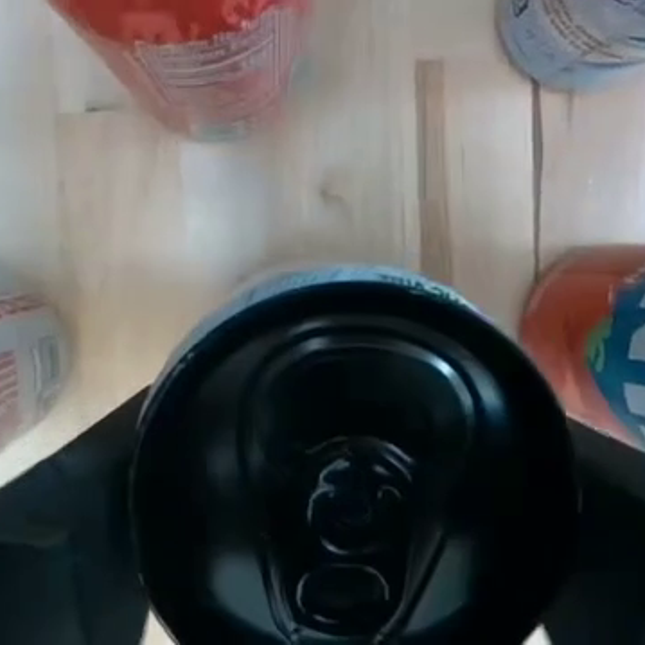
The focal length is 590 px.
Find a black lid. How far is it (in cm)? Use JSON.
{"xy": [354, 491], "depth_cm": 7.2}
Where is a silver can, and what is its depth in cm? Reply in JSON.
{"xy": [577, 40], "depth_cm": 17.6}
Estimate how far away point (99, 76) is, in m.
0.21
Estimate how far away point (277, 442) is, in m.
0.07
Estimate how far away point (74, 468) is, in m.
0.07
